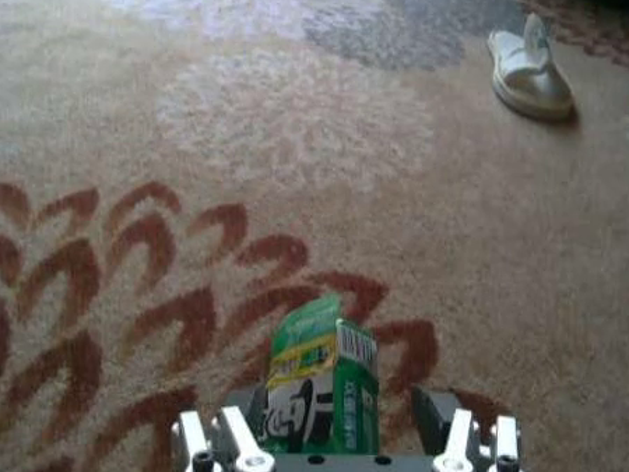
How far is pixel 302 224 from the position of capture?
0.385 m

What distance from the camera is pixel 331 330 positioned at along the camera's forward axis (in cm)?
22.9

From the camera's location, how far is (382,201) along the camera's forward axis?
16.51 inches

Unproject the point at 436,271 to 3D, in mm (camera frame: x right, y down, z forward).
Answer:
(96, 21, 357)

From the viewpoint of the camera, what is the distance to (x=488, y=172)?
1.572 ft

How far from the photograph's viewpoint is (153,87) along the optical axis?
21.59 inches

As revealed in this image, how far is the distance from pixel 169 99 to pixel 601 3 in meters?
1.121

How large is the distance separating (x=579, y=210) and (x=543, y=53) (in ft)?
0.813

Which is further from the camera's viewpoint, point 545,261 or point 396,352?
point 545,261

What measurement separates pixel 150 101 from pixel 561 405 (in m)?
0.463

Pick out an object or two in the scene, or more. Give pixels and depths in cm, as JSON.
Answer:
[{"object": "green wrapper", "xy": [322, 381], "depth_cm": 21.5}, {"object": "white slipper", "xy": [529, 70], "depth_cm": 62.0}]

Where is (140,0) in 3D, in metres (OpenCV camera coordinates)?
(-0.307, -0.311, 0.809)

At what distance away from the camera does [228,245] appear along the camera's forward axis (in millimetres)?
356

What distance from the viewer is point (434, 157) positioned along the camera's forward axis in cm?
49.2

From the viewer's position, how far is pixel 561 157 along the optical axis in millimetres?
520

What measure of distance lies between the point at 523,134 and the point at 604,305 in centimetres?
24.7

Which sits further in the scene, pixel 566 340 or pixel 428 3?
pixel 428 3

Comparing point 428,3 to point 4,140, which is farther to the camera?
point 428,3
